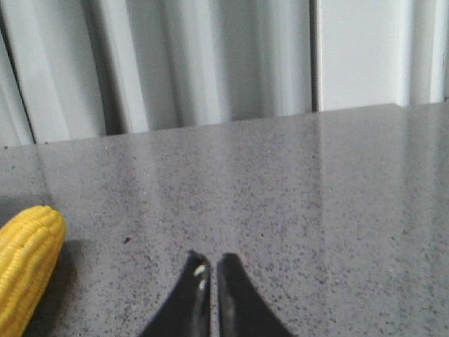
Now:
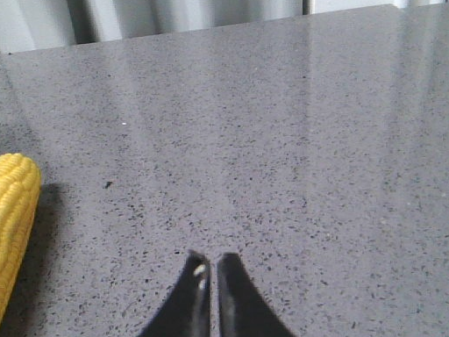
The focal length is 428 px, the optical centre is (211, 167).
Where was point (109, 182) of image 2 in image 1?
[128, 238]
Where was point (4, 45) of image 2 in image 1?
[42, 136]
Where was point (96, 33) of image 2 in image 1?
[125, 127]
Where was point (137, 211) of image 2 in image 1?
[152, 261]
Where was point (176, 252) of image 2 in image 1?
hidden
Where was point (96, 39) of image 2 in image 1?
[124, 132]
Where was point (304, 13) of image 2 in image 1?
[313, 111]
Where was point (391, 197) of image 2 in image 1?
[398, 250]
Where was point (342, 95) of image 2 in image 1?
[349, 170]
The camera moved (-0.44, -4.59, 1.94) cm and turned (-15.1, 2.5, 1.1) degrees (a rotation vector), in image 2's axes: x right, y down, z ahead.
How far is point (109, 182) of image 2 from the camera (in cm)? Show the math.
Same point in image 1: (128, 238)
Lens distortion: small
With the camera's turn undone = (128, 238) rotated by (15.1, -2.5, -1.1) degrees = (109, 126)
Parallax in y = 126 − 182 = -56 px
Pixels from centre = 126 − 167 = -41 px
Depth = (focal length × move down − pixels from centre × move ahead) ÷ parallax = (428 × (-4.59) − (-41) × 1.94) ÷ (-56) = (-1964.52 − (-79.54)) ÷ (-56) = -1884.98 ÷ (-56) = 33.7 cm
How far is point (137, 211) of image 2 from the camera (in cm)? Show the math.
Same point in image 1: (152, 261)
Lens distortion: small
With the camera's turn undone = (152, 261) rotated by (15.1, -2.5, -1.1) degrees = (135, 148)
Parallax in y = 148 − 211 = -63 px
Pixels from centre = 148 − 167 = -19 px
Depth = (focal length × move down − pixels from centre × move ahead) ÷ parallax = (428 × (-4.59) − (-19) × 1.94) ÷ (-63) = (-1964.52 − (-36.86)) ÷ (-63) = -1927.66 ÷ (-63) = 30.6 cm
